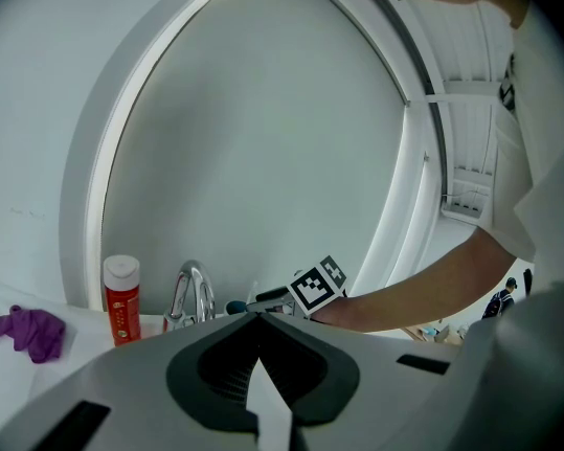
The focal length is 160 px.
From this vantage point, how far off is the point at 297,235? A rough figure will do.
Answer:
roughly 68cm
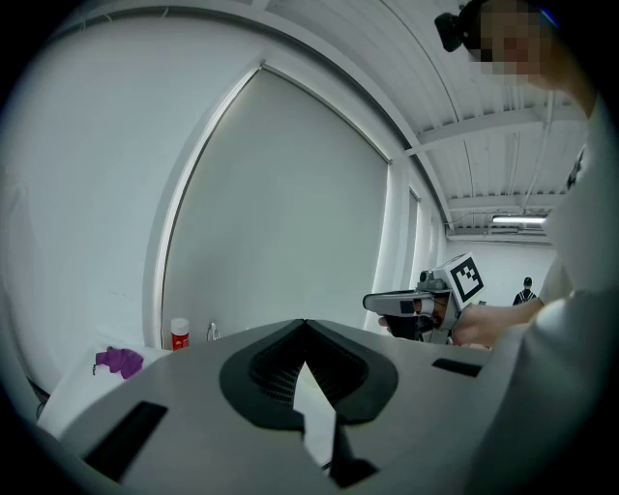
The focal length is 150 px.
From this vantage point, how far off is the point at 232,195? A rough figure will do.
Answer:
roughly 64cm
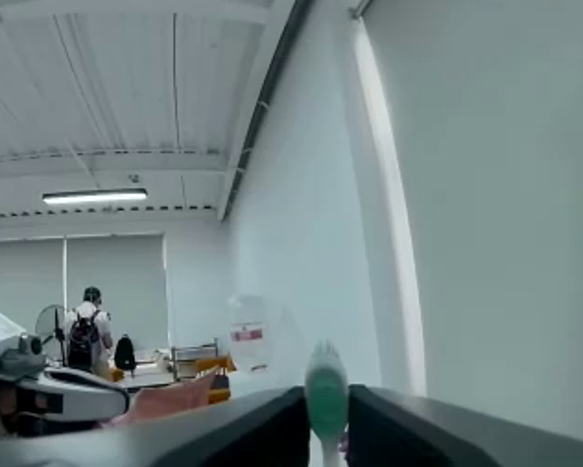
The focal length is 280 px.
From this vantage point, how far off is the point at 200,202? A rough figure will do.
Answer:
roughly 476cm
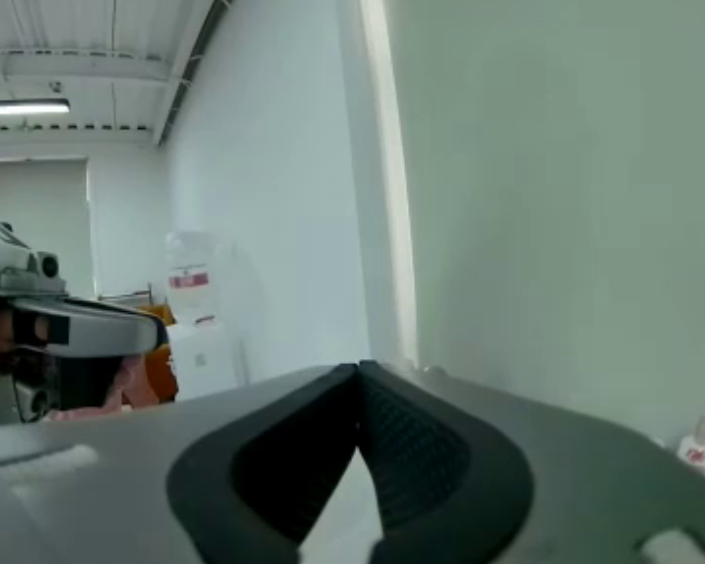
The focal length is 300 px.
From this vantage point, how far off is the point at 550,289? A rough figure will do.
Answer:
roughly 57cm
